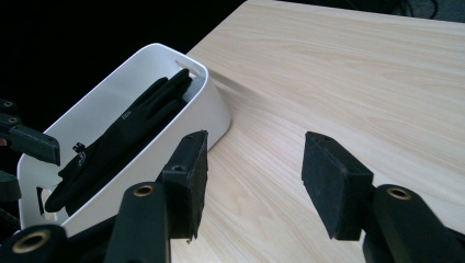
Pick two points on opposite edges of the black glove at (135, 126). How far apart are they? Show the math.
Physical span ~ 22.1 cm
Opposite edges: (47, 210), (188, 77)
Span in pixels = sqrt((188 - 47)**2 + (210 - 77)**2) = 194 px
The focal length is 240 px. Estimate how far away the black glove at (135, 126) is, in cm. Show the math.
Distance from the camera = focal length * physical span / span in pixels = 240 * 22.1 / 194 = 27.3 cm
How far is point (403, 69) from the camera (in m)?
0.296
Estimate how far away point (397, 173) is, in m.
0.236
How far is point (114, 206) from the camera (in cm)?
26.8
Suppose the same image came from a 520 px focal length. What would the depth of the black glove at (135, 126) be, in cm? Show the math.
Distance from the camera = focal length * physical span / span in pixels = 520 * 22.1 / 194 = 59.2 cm
